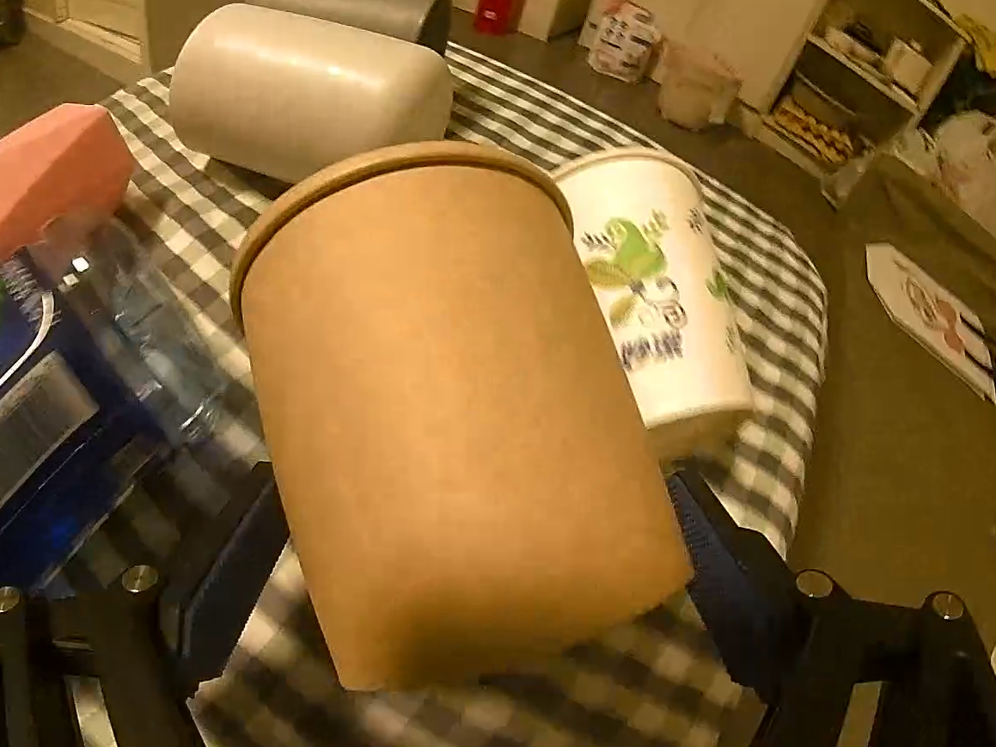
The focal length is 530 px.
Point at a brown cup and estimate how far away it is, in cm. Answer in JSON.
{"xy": [476, 500], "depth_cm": 7.2}
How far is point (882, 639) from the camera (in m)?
0.050
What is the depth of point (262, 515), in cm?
8.8
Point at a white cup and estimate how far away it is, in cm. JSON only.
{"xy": [643, 236], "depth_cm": 13.9}
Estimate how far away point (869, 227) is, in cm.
73.4
